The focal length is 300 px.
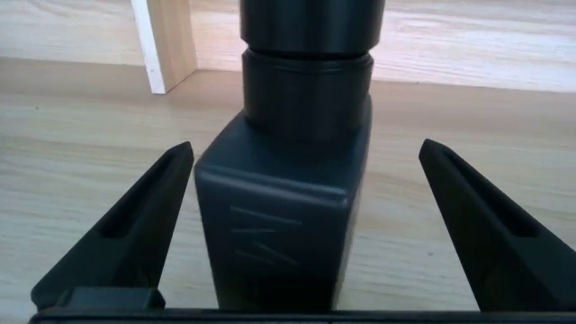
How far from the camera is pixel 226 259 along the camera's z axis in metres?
0.074

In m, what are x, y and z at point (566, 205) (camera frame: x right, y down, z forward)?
(0.195, 0.030, 0.202)

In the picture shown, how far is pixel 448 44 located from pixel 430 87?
0.176 feet

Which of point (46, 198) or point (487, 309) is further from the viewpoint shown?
point (46, 198)

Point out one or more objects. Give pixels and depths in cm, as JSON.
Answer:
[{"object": "bottle", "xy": [283, 216], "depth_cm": 6.1}]

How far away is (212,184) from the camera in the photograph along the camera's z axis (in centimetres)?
6.1

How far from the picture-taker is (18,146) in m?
0.263

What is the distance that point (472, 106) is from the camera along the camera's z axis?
335 mm

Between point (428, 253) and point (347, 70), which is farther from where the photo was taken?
point (428, 253)

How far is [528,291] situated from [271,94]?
0.073m

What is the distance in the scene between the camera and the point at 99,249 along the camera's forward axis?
0.071m

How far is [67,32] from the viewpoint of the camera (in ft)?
1.464

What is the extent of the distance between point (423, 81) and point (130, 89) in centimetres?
38.3

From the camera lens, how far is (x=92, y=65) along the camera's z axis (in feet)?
1.510

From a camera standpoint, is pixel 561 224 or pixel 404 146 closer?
pixel 561 224

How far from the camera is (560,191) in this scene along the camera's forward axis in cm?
21.5

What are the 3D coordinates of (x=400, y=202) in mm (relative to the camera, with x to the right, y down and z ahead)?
(80, 28, 204)

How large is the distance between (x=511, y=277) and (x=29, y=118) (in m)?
0.408
